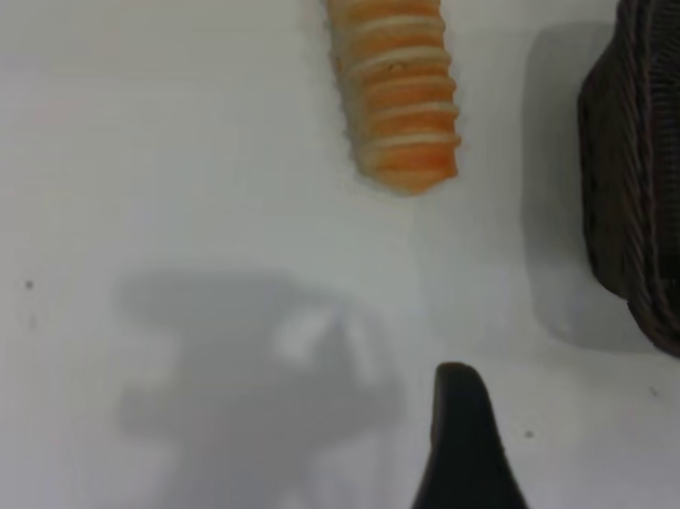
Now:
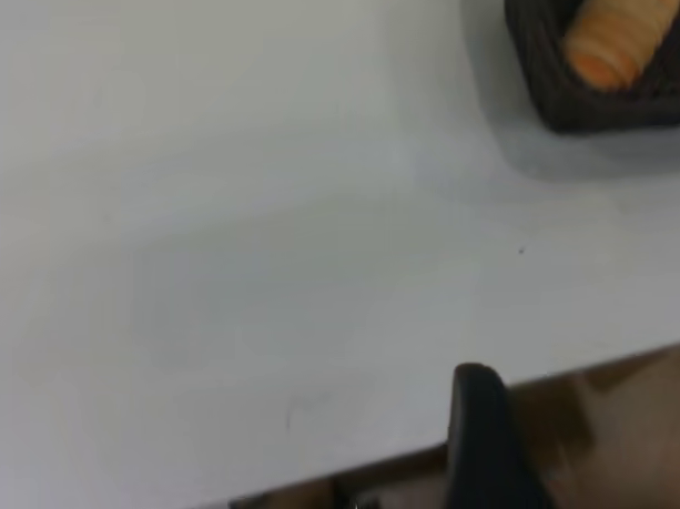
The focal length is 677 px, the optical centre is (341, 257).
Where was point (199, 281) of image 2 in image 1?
[141, 421]
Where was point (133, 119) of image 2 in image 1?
[76, 180]
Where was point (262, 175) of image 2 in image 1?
[237, 287]
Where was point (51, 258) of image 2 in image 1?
out of view
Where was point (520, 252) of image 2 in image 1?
[525, 429]
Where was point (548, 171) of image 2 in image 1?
[578, 330]
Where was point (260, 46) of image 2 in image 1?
[257, 95]
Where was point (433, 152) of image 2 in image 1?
[450, 285]
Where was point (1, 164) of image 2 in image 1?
out of view
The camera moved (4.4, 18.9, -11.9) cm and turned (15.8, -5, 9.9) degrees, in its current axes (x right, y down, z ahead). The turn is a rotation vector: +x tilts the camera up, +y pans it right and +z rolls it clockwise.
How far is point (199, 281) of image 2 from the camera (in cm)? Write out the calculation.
Match in image 1: (141, 421)
Lens distortion: small
Without the rotation = (141, 421) rotated by (-15.8, 5, -9.9) degrees = (235, 664)
Disparity in y = 664 - 281 = 383 px
Pixels from centre = 664 - 257 = 407 px
Depth = (focal length * move down - pixels from centre * move ahead) / disparity = (677 * 18.9 - 407 * (-11.9)) / 383 = (12795.3 - (-4843.3)) / 383 = 17638.6 / 383 = 46.1 cm
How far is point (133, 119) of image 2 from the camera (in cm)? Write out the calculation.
Match in image 1: (76, 180)
Lens distortion: small
Without the rotation = (76, 180) rotated by (-15.8, 5, -9.9) degrees = (146, 408)
Disparity in y = 408 - 119 = 289 px
Pixels from centre = 408 - 257 = 151 px
Depth = (focal length * move down - pixels from centre * move ahead) / disparity = (677 * 18.9 - 151 * (-11.9)) / 289 = (12795.3 - (-1796.9)) / 289 = 14592.2 / 289 = 50.5 cm
